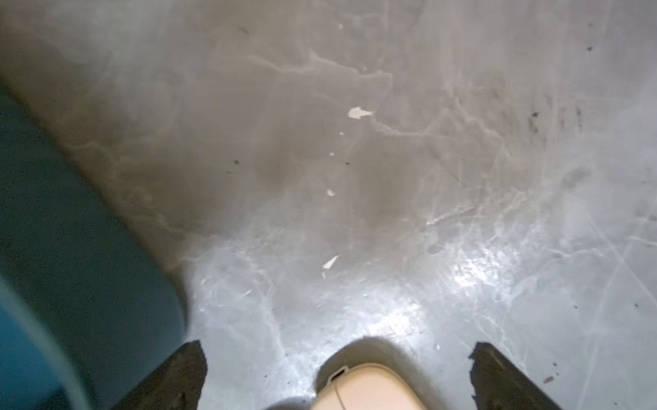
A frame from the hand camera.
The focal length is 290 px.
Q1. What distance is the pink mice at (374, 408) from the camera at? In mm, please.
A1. 150 millimeters

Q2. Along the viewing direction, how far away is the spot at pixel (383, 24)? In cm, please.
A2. 12.4 centimeters

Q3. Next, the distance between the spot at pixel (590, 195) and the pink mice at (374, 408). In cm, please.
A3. 13.6 centimeters

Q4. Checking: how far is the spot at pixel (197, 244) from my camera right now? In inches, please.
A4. 5.9 inches

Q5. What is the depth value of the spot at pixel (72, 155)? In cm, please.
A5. 14.7 centimeters

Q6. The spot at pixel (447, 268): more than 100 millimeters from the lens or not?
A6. yes

